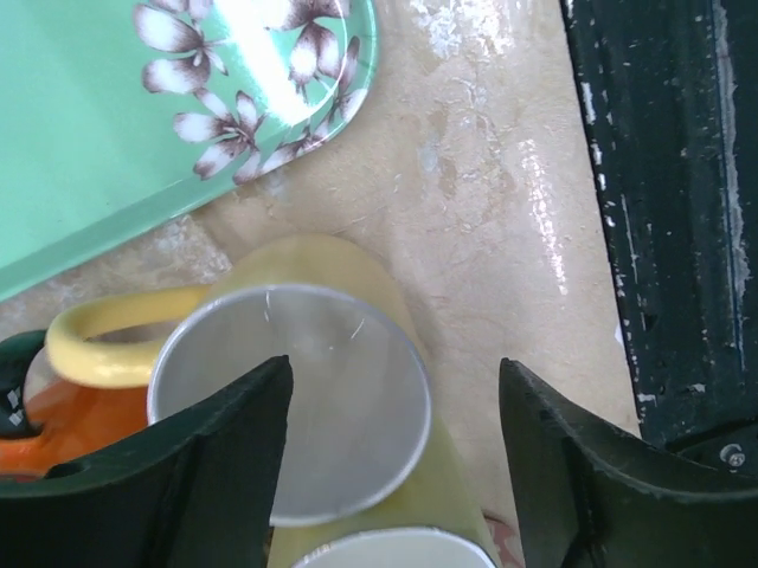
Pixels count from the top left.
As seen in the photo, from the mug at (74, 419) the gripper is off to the right.
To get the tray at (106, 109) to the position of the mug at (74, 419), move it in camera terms 0.006 m left, 0.120 m down and 0.010 m back.
